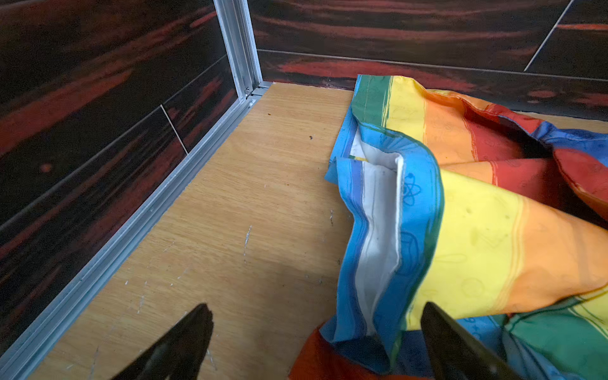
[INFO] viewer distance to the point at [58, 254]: 21.1 cm
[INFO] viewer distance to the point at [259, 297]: 17.2 cm
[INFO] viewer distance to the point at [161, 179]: 30.5 cm
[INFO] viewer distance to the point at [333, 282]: 17.7 cm
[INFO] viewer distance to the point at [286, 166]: 27.3 cm
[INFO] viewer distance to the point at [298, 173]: 26.3 cm
